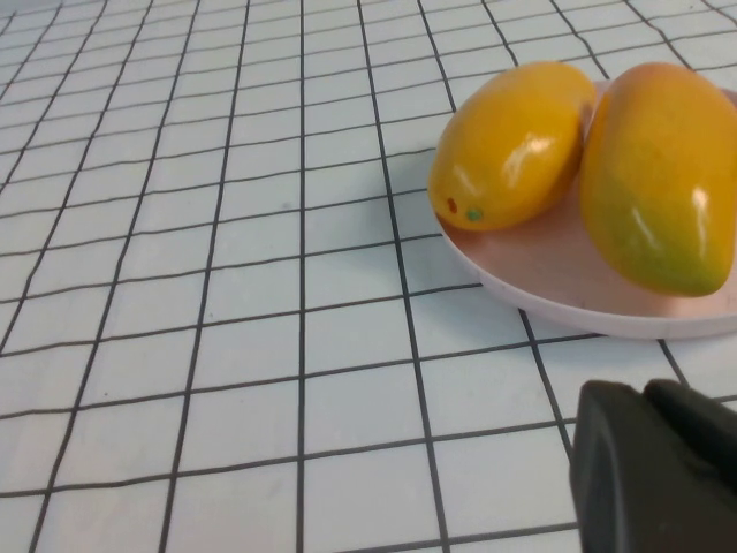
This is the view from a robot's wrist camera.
Checking: how far is point <441, 47> from my camera right now? No need to be exact.
Around 499 millimeters
camera to point <350, 209> distance pls
No need to be exact.
Around 375 millimeters
In this photo, does point <387, 148> lie less than 300 millimeters from the point the shot was taken from?
No
how much farther is point <21, 67> compared to point <475, 486>
No need to be exact.
Around 366 millimeters
